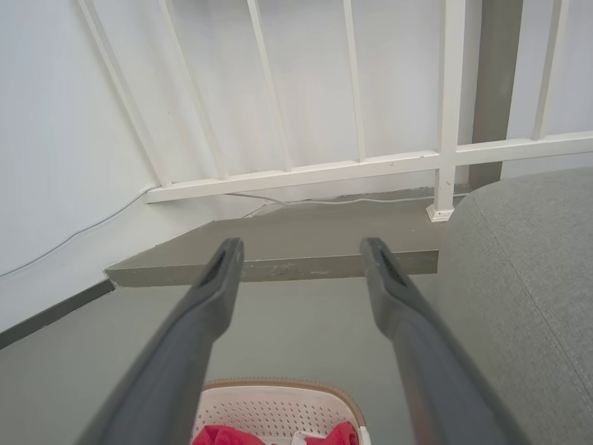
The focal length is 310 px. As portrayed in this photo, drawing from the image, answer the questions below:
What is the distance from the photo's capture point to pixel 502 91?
0.800 metres

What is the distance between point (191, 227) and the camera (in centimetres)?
104.9

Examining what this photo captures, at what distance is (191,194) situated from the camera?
0.895m

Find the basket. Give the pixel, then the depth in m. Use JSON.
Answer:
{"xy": [273, 408], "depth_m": 0.464}

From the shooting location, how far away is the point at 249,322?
727mm

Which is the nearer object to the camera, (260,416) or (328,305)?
(260,416)

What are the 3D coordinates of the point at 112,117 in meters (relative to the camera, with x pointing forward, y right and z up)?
(0.804, -0.504, 0.289)

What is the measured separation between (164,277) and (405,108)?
0.891 meters

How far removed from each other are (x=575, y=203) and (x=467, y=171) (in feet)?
2.098

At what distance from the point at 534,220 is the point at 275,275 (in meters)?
0.608

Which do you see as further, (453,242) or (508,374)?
(453,242)

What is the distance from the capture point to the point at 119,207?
35.02 inches

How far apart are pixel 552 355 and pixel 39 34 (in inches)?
41.78

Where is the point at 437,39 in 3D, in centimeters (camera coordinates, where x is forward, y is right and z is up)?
(80.1, 38.1, 49.4)

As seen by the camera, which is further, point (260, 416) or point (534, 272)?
point (260, 416)

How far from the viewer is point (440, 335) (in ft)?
0.227

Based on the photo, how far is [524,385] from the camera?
24.5 centimetres

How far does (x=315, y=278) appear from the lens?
0.808 metres
